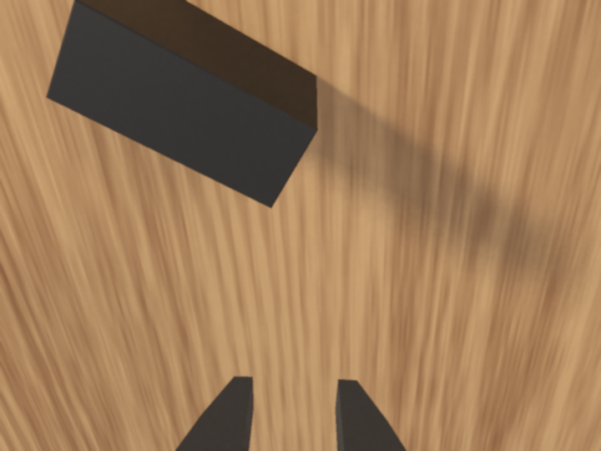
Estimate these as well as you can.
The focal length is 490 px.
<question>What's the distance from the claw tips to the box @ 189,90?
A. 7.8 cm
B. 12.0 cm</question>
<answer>B</answer>
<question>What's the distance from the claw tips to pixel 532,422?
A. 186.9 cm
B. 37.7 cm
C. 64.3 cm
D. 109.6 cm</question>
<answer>B</answer>
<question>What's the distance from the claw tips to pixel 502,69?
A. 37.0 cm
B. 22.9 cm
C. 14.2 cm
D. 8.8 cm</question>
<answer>B</answer>
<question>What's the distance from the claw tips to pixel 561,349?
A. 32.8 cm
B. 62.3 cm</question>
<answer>A</answer>
